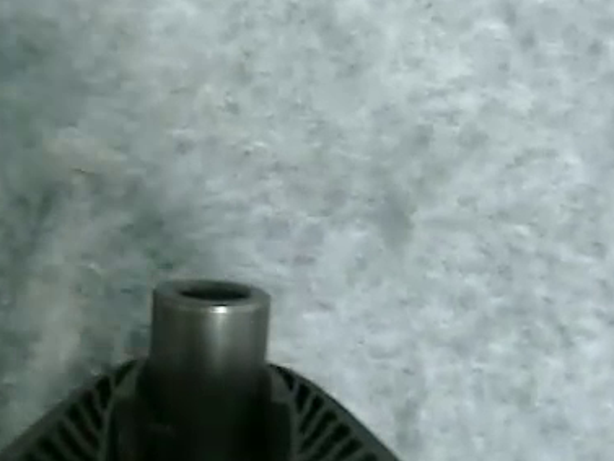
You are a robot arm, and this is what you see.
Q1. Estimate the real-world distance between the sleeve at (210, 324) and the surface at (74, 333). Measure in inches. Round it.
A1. 2 inches

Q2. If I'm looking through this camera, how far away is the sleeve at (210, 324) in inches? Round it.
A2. 4 inches

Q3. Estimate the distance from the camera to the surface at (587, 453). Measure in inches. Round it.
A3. 6 inches

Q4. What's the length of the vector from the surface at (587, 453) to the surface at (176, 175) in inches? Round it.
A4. 4 inches

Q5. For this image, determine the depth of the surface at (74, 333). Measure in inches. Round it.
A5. 6 inches

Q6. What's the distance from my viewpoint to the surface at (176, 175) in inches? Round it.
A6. 7 inches

